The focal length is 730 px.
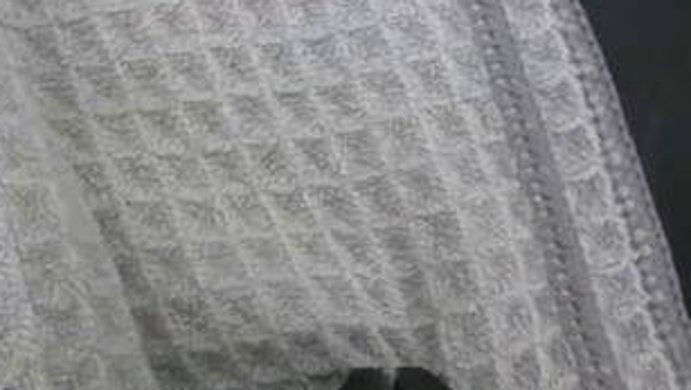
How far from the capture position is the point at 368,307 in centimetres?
10.7

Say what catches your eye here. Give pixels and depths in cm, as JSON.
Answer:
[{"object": "cloth", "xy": [156, 158], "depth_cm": 10.5}]

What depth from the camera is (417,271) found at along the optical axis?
10.9 cm

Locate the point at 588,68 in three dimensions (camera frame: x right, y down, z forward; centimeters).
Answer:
(3.7, -1.9, 11.5)

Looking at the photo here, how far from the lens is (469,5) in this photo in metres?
0.115

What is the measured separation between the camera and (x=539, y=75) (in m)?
0.114

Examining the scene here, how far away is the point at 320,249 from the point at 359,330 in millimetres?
13

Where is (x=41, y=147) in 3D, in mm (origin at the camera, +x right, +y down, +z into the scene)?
(-42, -6, 99)

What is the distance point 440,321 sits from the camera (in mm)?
108

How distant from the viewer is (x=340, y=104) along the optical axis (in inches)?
4.38

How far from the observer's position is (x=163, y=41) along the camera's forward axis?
0.355 feet

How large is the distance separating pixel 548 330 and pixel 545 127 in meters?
0.031

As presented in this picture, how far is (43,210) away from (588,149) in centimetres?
7.9

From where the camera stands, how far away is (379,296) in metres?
0.107
